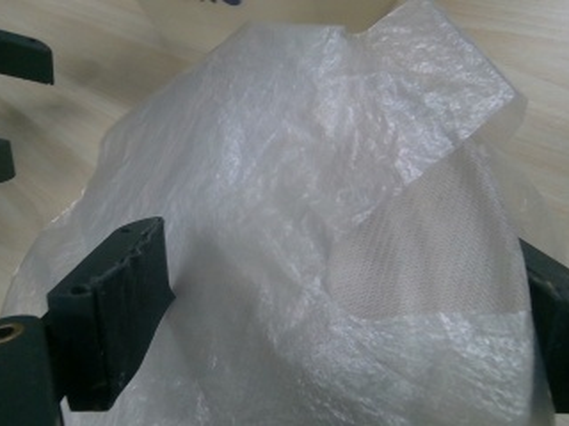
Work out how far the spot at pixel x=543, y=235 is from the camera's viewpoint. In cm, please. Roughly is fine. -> Close to 13 cm.
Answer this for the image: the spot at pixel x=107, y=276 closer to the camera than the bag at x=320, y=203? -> Yep
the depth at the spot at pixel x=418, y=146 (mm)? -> Looks like 133 mm.
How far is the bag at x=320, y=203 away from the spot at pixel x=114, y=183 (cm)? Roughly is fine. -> About 11 cm.
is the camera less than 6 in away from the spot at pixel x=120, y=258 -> Yep
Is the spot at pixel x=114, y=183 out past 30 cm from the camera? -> Nope
